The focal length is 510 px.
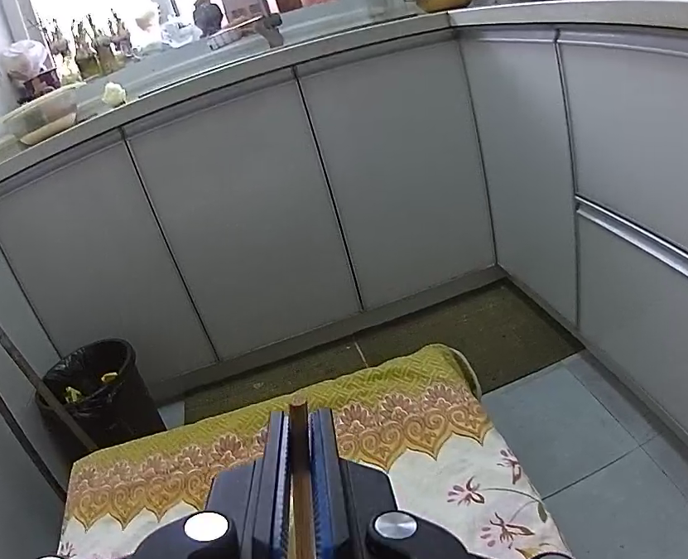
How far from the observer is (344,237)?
1240mm

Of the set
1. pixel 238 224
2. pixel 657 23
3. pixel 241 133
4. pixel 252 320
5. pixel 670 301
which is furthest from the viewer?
pixel 252 320

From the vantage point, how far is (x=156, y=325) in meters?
1.204

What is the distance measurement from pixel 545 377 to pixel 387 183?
0.584m

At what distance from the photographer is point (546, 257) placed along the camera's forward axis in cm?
110.1

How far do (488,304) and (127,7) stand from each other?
58.35 inches

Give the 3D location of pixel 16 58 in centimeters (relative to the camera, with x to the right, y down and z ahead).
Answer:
(-101.0, -71.6, 125.3)

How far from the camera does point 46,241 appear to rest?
1.045m

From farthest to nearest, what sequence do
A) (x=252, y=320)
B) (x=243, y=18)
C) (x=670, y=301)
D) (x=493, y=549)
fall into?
(x=243, y=18)
(x=252, y=320)
(x=670, y=301)
(x=493, y=549)

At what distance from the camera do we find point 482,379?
1.131 meters

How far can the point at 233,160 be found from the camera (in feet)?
3.586

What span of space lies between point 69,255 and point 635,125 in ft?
3.855

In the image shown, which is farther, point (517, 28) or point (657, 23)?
point (517, 28)

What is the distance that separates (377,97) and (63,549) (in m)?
1.072

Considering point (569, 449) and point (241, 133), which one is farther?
point (241, 133)

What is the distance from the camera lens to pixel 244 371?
4.363ft

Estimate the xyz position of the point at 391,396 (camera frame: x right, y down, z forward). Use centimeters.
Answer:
(6.7, 16.1, 69.5)

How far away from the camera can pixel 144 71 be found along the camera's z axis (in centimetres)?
144.2

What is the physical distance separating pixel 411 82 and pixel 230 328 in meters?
0.746

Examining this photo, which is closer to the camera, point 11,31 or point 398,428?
point 398,428

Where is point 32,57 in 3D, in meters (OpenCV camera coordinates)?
(-0.965, -0.722, 1.287)

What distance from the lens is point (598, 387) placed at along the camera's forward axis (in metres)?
1.004

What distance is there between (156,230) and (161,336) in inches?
11.08
